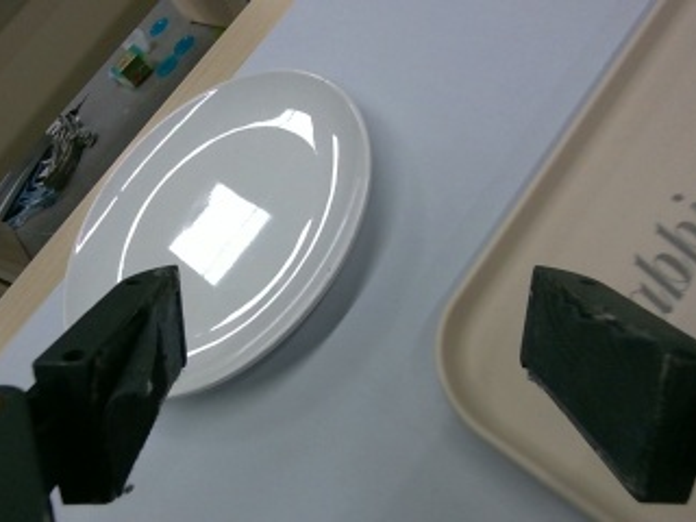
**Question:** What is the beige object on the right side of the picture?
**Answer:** It is a beige tray with a raised rim and some lettering on it.

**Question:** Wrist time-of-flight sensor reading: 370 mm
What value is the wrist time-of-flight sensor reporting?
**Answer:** The wrist time-of-flight sensor is reporting 370 mm.

**Question:** Estimate the distance that separates the point at (227, 222) and pixel (242, 249). (Unit: centimetres) Roughly is fine. Return JSON.
**Answer:** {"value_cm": 2}

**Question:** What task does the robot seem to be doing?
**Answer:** It seems to be working with a dish and a tray on a table, perhaps to move the dish onto the tray, though the photo alone doesn't confirm this.

**Question:** In this picture, how far from the camera is pixel (242, 249)? (Unit: centimetres) Roughly is fine. Return JSON.
**Answer:** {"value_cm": 24}

**Question:** How far is pixel (627, 57) from me, looking through this camera? (Unit: centimetres) Roughly is fine. Return JSON.
**Answer:** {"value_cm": 19}

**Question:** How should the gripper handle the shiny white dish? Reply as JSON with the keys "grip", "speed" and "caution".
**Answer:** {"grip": "gentle but secure, at the rim", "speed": "slow", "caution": "the glossy surface may be slippery and the dish may break if dropped"}

**Question:** Tell me the distance from the viewpoint to the point at (227, 222). (Unit: centimetres) Roughly is fine. Return JSON.
**Answer:** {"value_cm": 26}

